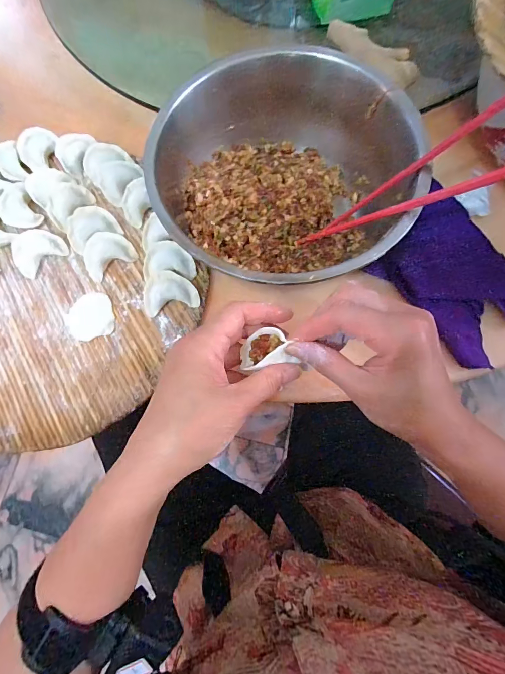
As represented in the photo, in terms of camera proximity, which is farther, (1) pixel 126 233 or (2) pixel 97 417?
(1) pixel 126 233

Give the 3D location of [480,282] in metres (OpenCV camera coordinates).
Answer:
(0.244, -0.058, 0.349)

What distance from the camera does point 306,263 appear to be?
14.06 inches

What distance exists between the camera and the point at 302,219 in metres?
0.354

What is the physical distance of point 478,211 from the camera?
1.202 ft

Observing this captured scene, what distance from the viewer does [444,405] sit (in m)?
0.214

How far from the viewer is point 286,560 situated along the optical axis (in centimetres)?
27.8

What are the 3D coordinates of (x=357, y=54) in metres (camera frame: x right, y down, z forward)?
(0.125, -0.336, 0.388)

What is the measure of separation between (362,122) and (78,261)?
0.344m

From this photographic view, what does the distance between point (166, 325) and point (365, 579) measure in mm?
288

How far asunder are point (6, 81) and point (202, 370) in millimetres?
561

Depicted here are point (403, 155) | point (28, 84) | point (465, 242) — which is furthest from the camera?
point (28, 84)

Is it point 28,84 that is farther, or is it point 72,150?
point 28,84

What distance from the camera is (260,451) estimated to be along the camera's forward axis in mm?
1006

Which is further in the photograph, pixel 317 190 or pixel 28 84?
pixel 28 84

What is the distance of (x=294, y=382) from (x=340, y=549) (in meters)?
0.188

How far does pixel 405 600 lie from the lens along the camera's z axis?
0.233 m

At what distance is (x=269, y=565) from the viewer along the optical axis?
0.281 metres

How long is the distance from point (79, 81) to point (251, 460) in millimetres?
952

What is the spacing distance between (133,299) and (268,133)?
0.826 feet

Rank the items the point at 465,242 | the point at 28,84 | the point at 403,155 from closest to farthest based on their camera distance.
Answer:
the point at 403,155 → the point at 465,242 → the point at 28,84

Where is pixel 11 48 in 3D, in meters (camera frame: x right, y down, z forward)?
(-0.362, -0.433, 0.489)

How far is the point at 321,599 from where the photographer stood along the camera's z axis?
24.8 cm
